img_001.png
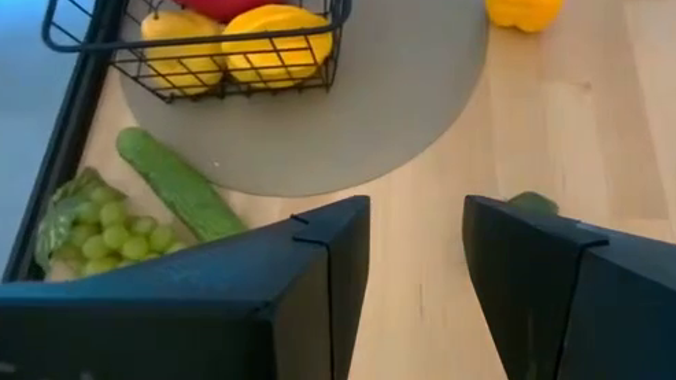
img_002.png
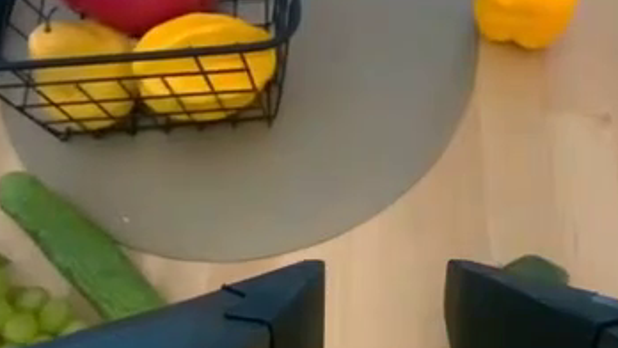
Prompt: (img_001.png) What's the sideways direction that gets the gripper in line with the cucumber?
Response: left

